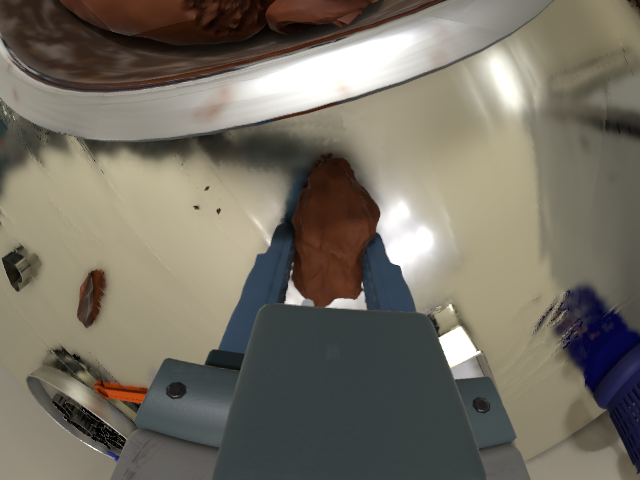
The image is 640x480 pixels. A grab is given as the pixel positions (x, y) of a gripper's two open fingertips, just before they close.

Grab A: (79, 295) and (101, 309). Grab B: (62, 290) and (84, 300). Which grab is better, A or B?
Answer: A

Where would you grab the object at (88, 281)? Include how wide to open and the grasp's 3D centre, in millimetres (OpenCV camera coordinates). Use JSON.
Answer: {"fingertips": [[71, 292], [110, 304]], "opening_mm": 49, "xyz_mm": [-192, 48, 193]}

